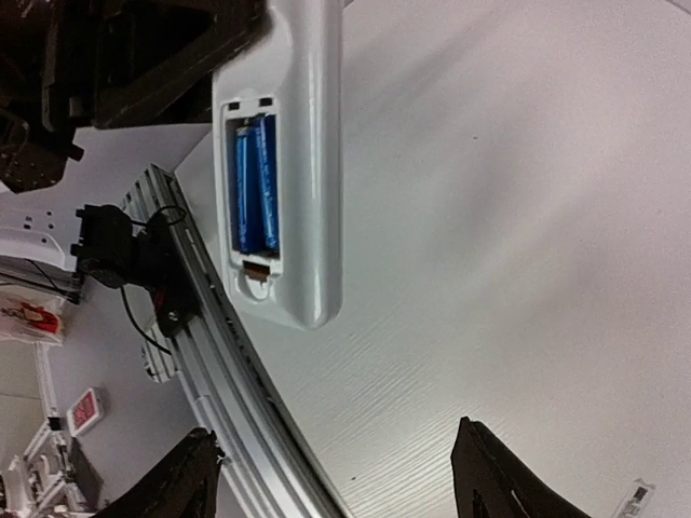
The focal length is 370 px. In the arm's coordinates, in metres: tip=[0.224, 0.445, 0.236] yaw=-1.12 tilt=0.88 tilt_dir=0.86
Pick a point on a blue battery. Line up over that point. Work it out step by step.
Blue battery: at (265, 124)
Going straight down, the gripper lands at: (456, 397)
Offset right in the image ≈ -0.011 m
Offset up in the image ≈ 0.094 m
Image right, in the arm's axes = (cos(yaw), sin(yaw)) = (cos(-1.12), sin(-1.12)) = (0.436, -0.900)
Image up, in the arm's axes = (-sin(yaw), cos(yaw)) = (0.900, 0.436)
Move = offset right · image right + offset up · image up = -0.011 · (0.436, -0.900) + 0.094 · (0.900, 0.436) = (0.080, 0.051) m
Goal = tip + move = (0.224, 0.445) + (0.080, 0.051) = (0.304, 0.496) m
Length of the move = √(0.080² + 0.051²) = 0.095 m
Lined up already (within 0.02 m)? 0.095 ≥ 0.02, so no
